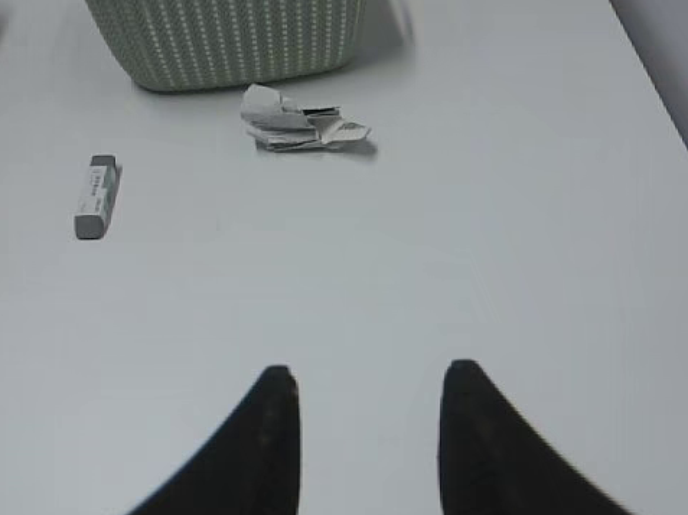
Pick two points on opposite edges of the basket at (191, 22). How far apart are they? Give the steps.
Real size ~ 18.0 cm
Edges: (95, 22), (361, 22)
Size in the image = 361 - 95 = 266 px
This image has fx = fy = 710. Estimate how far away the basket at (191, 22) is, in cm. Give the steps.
Distance from the camera = focal length * real size / size in the image = 710 * 18.0 / 266 = 48.0 cm
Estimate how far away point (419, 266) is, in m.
0.433
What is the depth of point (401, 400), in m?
0.378
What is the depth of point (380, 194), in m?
0.469
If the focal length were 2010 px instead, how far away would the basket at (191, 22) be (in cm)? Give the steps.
Distance from the camera = focal length * real size / size in the image = 2010 * 18.0 / 266 = 136.0 cm
